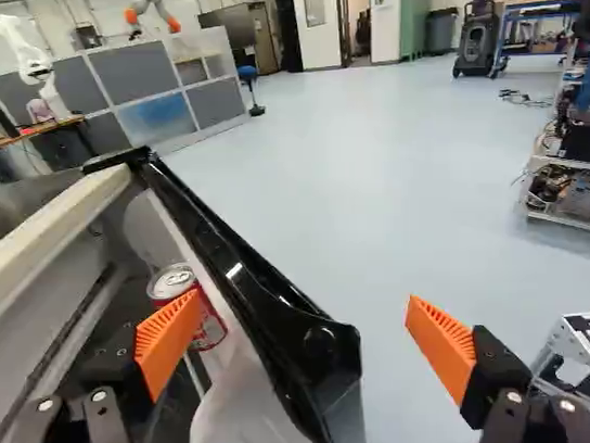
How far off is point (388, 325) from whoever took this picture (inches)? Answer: Estimated at 37.6 inches.
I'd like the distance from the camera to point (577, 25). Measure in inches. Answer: 95.8 inches from the camera.
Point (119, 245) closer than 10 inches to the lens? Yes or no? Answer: No.
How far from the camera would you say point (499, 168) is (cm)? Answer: Its depth is about 174.5 centimeters.
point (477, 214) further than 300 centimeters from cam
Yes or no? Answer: No.
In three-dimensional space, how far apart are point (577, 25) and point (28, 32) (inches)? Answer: approx 375.5 inches
